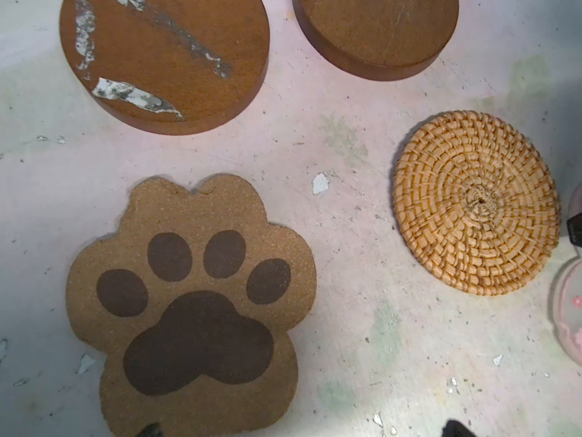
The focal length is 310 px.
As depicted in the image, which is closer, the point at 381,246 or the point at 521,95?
the point at 381,246

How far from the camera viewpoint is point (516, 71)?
0.215 meters

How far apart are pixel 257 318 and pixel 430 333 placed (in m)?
0.095

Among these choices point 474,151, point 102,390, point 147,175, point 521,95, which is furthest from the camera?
point 521,95

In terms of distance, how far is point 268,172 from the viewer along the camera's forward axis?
0.174 meters

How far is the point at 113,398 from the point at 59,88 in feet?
0.486

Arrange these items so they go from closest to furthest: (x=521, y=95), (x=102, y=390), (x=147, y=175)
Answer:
1. (x=102, y=390)
2. (x=147, y=175)
3. (x=521, y=95)

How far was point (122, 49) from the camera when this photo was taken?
17.4cm

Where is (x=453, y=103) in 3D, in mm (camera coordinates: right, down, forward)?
(105, -67, 202)

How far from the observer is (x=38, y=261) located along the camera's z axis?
5.84 inches

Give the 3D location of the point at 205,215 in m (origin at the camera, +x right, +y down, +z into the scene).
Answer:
(-0.043, 0.000, 0.160)

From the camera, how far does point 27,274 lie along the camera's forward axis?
0.146 m

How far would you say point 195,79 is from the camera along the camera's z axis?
17.4 centimetres

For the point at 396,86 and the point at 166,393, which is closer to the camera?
the point at 166,393

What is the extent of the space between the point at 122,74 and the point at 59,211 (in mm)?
72

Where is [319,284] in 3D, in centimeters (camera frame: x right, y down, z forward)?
(1.6, 3.4, 16.1)

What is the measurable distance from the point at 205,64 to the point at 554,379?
0.256m

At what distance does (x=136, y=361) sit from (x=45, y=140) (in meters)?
0.113

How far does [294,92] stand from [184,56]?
6.1 cm

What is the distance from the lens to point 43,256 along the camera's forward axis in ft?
0.490

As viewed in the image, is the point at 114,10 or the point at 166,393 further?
the point at 114,10

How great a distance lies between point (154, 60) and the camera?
0.573 feet

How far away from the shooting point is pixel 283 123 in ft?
0.600
